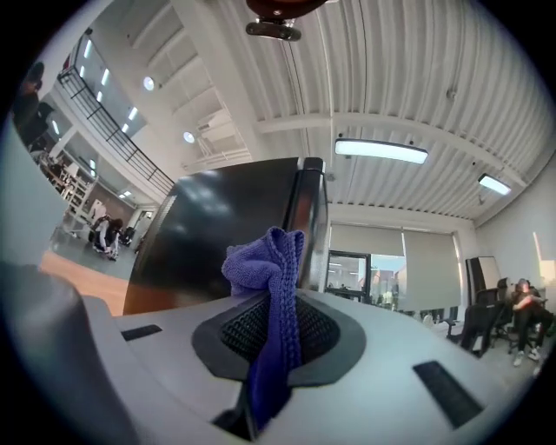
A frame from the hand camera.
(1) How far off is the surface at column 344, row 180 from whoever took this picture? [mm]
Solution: 2249 millimeters.
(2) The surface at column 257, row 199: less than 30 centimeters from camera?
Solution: Yes.
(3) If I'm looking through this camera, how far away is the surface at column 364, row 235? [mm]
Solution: 2761 millimeters.
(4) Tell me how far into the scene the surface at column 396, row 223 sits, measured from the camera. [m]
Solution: 2.463 meters.
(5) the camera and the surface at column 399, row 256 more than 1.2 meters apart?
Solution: Yes.
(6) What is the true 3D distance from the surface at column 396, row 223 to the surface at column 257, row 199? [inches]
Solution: 138.7 inches.
